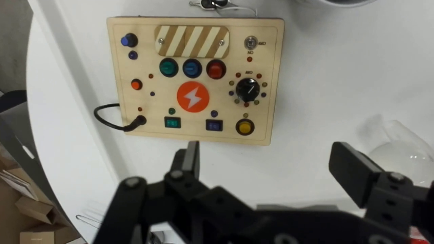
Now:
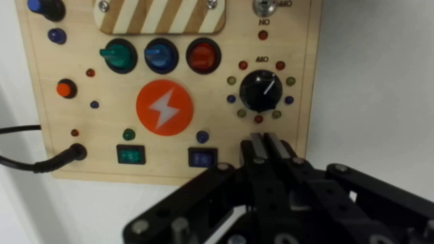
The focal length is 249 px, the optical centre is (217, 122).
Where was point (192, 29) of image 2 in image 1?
[210, 55]
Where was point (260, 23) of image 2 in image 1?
[248, 53]
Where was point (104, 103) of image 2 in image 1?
[158, 93]
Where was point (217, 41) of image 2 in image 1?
[224, 61]
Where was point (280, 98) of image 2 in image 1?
[259, 93]
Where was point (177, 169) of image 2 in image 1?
[199, 131]
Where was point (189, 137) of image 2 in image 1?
[206, 113]
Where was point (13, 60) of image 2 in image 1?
[96, 62]
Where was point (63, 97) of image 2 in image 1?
[134, 89]
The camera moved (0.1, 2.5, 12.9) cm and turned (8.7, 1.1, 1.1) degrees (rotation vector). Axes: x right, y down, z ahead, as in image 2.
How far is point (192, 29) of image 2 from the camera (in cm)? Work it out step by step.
Same point in image 1: (210, 55)
Lens distortion: small
With the camera's turn undone = (210, 55) rotated by (-8.7, -1.1, -1.1) degrees = (205, 94)
Shift in y = 94 - 29 = 65 px
Pixels from centre = 94 - 122 = -28 px
Depth = (focal length * move down - pixels from centre * move ahead) / shift = (249 * 2.5 - (-28) * 12.9) / 65 = (622.5 - (-361.2)) / 65 = 983.7 / 65 = 15.1 cm
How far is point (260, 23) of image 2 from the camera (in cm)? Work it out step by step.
Same point in image 1: (248, 53)
Lens distortion: small
With the camera's turn undone = (248, 53) rotated by (-8.7, -1.1, -1.1) degrees = (241, 92)
Shift in y = 92 - 23 = 69 px
Pixels from centre = 92 - 122 = -30 px
Depth = (focal length * move down - pixels from centre * move ahead) / shift = (249 * 2.5 - (-30) * 12.9) / 69 = (622.5 - (-387)) / 69 = 1009.5 / 69 = 14.6 cm
